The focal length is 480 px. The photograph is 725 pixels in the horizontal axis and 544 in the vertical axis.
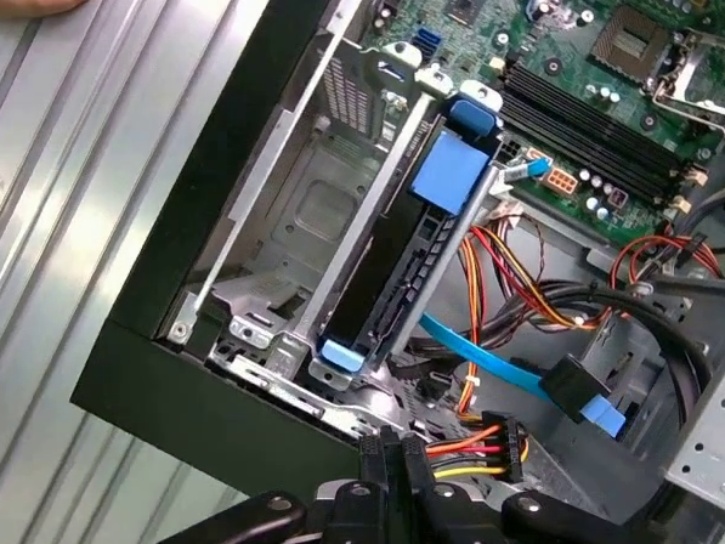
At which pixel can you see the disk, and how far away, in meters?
[402,249], 0.194 meters

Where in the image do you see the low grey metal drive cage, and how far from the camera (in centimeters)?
(293, 225), 34.3 centimeters

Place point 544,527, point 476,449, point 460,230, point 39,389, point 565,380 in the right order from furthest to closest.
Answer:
point 39,389
point 460,230
point 476,449
point 565,380
point 544,527

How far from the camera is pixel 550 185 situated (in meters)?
0.319

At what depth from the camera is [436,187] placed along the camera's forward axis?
18.7 cm

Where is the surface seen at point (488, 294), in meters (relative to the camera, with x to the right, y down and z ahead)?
(0.088, 0.016, 0.335)

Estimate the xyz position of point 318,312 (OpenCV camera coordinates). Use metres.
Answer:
(-0.018, 0.016, 0.194)

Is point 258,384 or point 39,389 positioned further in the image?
point 39,389

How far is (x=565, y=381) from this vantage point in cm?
14.4

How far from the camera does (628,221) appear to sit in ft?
1.080

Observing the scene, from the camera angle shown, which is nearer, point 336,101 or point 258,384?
point 258,384

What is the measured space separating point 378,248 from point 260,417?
7.9cm

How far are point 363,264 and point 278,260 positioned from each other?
6.37 inches

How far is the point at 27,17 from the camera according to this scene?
0.329m

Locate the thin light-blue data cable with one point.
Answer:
(485, 358)

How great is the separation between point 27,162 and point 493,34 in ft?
1.113

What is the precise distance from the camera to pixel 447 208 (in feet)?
0.616

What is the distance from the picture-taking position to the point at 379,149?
1.100 ft

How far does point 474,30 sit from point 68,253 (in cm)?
32.7

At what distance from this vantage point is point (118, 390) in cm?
17.6
